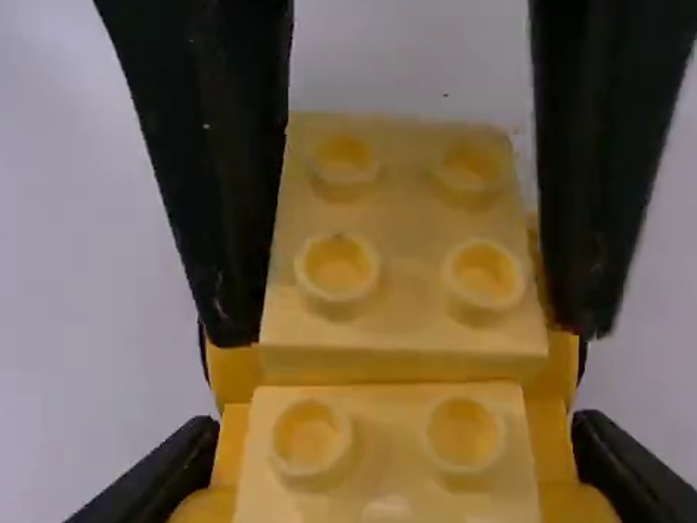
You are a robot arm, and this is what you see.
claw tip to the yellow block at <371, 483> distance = 3.6 centimetres.
